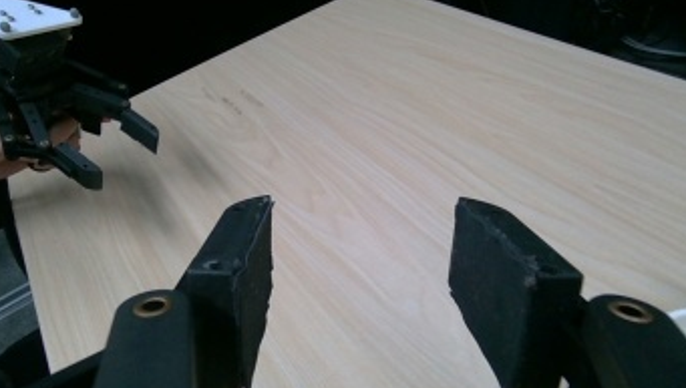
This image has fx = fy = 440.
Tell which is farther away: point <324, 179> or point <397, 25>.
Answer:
point <397, 25>
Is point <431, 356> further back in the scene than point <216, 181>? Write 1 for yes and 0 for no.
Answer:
0
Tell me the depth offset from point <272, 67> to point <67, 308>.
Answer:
-22.4 centimeters
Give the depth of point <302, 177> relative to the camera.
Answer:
42.0 centimeters
